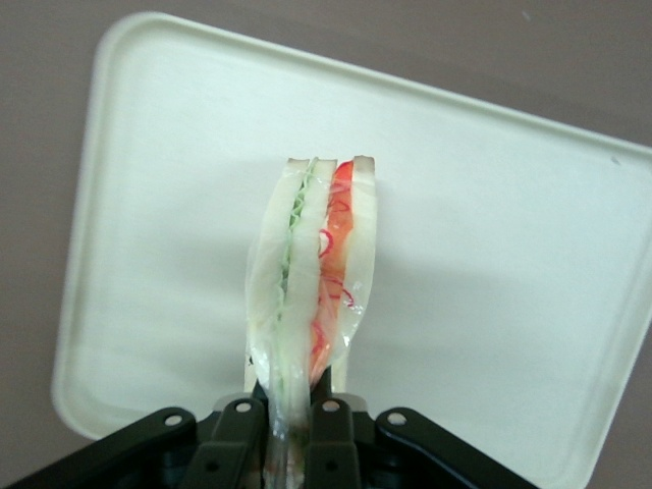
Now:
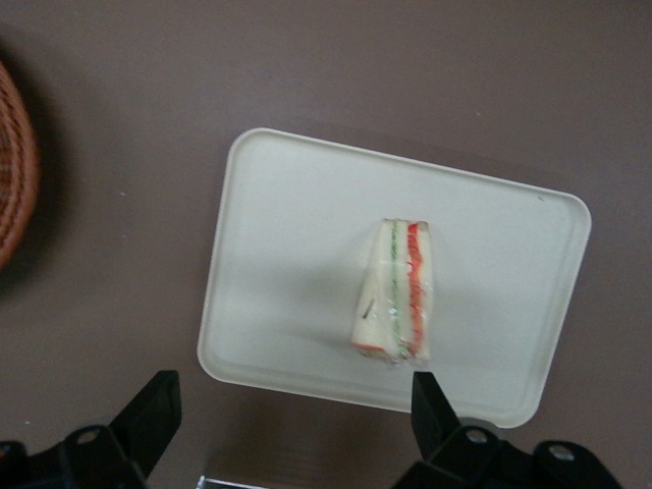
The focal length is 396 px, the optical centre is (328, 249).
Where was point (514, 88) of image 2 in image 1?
out of view
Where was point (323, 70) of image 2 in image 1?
out of view
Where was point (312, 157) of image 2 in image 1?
[248, 74]
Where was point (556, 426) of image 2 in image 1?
out of view
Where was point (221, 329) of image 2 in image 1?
[97, 356]
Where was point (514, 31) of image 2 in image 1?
out of view
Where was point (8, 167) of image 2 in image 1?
out of view
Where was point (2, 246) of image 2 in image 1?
out of view
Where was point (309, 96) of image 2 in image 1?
out of view
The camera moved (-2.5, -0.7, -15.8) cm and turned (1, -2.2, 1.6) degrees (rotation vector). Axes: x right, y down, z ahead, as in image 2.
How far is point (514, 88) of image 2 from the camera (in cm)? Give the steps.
In image 1: out of view, so can't triangulate
Depth by eye ≈ 39.5 cm
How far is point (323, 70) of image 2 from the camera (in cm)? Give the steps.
In image 1: out of view, so can't triangulate
Depth by eye ≈ 38.7 cm
